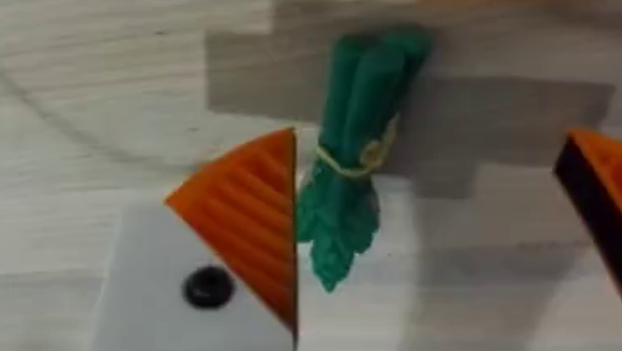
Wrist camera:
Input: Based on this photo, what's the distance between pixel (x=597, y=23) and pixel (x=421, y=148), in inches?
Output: 2.6
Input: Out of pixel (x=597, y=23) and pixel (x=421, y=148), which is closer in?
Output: pixel (x=597, y=23)
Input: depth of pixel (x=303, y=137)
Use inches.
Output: 8.9
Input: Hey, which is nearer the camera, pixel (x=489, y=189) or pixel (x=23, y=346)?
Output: pixel (x=489, y=189)
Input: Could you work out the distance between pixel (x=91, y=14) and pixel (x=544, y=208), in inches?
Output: 6.8
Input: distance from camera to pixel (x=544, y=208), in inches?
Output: 9.0
